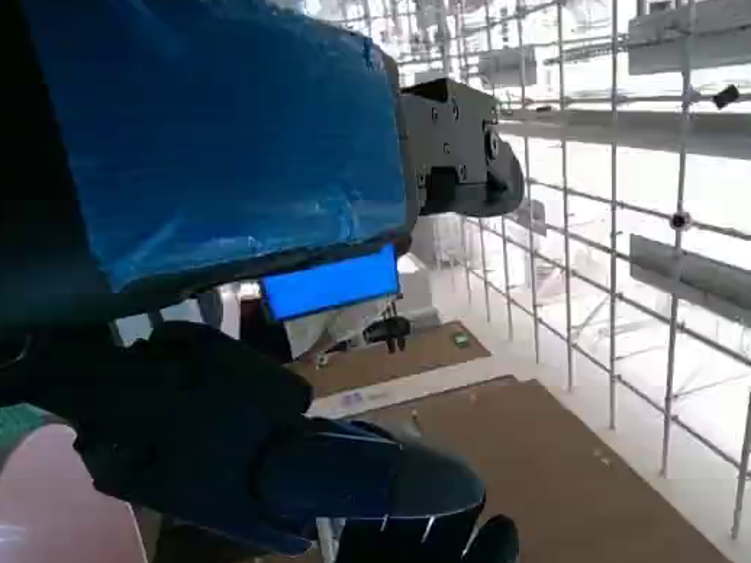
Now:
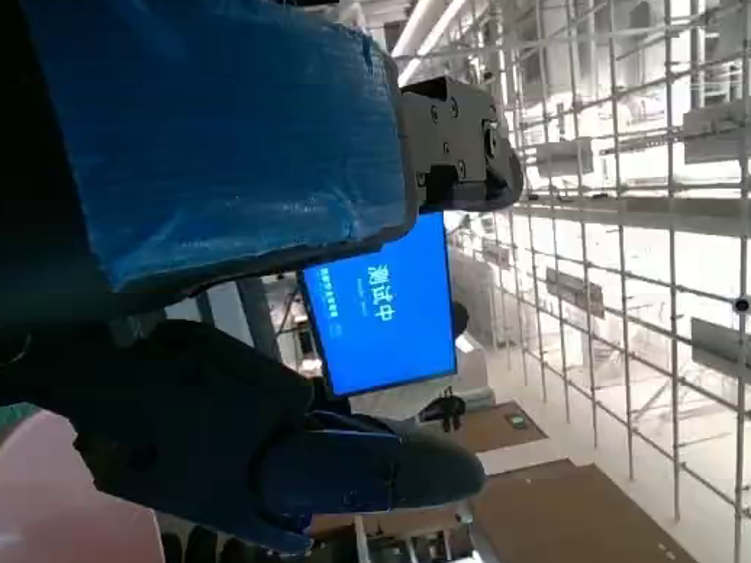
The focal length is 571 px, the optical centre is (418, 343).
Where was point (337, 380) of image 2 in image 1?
[276, 304]
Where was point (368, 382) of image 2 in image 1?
[308, 306]
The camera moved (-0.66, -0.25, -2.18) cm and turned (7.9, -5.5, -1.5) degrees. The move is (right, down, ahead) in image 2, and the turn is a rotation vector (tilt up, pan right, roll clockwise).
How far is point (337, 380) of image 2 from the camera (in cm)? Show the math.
Match in image 1: (276, 304)
Lens distortion: small
Without the rotation = (276, 304) rotated by (-7.9, 5.5, 1.5) degrees = (333, 380)
Parallax in x = 333 − 337 = -4 px, too small to triangulate
Estimated depth ≈ 148.3 cm
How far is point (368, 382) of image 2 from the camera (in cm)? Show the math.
Match in image 1: (308, 306)
Lens distortion: small
Without the rotation = (308, 306) rotated by (-7.9, 5.5, 1.5) degrees = (364, 383)
Parallax in x = 364 − 368 = -4 px, too small to triangulate
Estimated depth ≈ 151.1 cm
